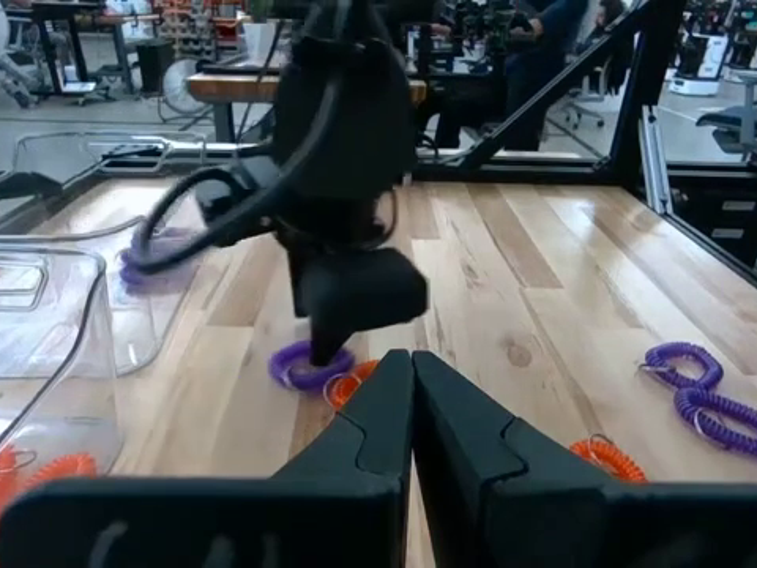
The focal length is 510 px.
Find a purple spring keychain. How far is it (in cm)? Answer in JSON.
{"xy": [298, 377], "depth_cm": 33.3}
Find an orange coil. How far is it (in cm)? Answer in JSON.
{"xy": [617, 459], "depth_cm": 26.9}
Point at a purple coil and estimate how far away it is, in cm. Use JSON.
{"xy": [694, 401], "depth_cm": 31.9}
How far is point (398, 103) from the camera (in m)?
0.215
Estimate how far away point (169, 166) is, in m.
0.689
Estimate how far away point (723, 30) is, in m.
3.166
